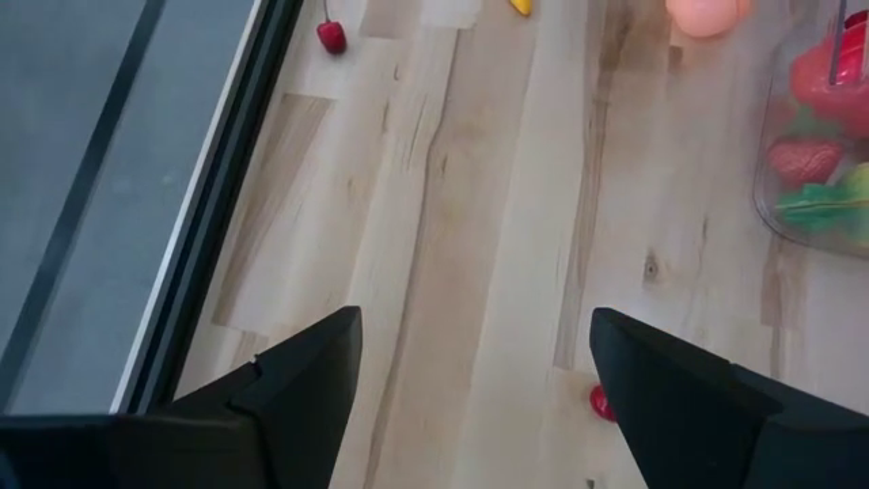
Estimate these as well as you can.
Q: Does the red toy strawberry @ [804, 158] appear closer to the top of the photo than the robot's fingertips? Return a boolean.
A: True.
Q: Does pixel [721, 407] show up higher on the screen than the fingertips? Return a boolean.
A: False.
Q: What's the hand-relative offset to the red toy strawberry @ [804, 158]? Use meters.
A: 0.189 m right, 0.021 m up and 0.143 m forward.
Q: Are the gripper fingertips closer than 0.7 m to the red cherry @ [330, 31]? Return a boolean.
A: True
